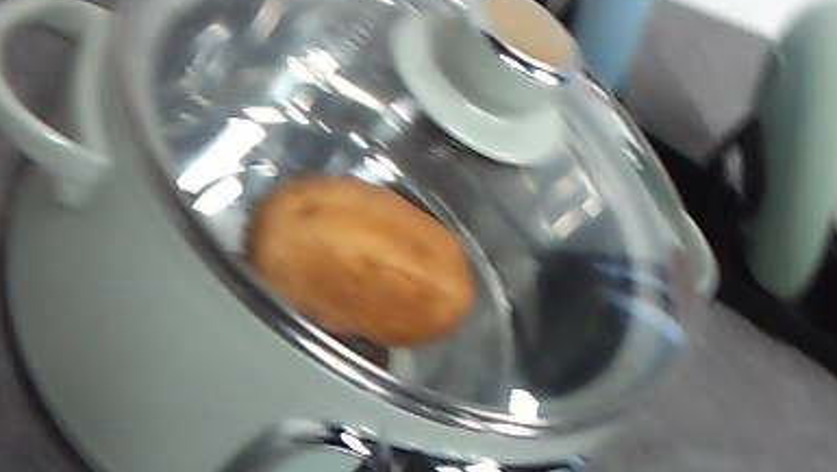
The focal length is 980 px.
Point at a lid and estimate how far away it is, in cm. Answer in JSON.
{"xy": [451, 70], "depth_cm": 32.8}
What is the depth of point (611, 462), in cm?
52.2
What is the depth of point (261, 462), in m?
0.298
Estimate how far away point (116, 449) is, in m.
0.327
